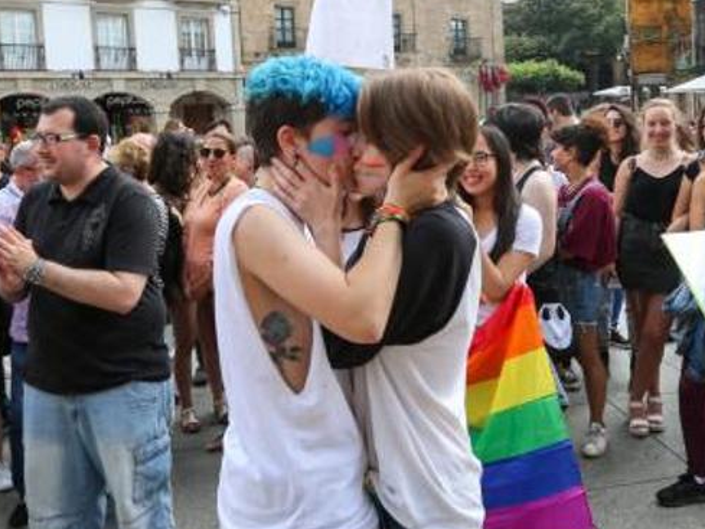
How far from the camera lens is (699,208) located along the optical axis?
184 inches

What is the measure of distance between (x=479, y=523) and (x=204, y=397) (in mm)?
4500

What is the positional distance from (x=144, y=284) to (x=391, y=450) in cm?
140

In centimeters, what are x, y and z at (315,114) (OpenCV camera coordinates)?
(-8, -30, 183)

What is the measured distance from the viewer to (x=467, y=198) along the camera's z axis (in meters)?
4.01

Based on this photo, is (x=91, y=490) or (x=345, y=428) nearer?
(x=345, y=428)

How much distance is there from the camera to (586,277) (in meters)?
5.01

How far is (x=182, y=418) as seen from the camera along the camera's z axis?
18.5 feet

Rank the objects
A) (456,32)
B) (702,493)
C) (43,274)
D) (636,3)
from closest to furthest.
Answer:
(43,274), (702,493), (636,3), (456,32)

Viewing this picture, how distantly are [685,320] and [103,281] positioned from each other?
2.73m

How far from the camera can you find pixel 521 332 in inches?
124

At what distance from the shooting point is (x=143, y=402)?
3031 mm

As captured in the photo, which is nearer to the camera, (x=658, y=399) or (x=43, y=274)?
(x=43, y=274)

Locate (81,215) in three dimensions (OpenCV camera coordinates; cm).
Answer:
(-90, -16, 302)

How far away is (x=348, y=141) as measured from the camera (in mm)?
1862

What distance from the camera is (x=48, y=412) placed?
2.98 metres

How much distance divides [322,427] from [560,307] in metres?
3.02

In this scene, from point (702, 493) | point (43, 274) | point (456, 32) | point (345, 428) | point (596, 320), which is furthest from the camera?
point (456, 32)

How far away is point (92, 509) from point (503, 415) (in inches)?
56.2

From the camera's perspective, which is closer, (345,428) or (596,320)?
(345,428)

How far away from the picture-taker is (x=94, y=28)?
109ft

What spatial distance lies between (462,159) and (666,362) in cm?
516

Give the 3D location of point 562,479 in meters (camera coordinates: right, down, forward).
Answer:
(0.71, 0.72, 3.06)
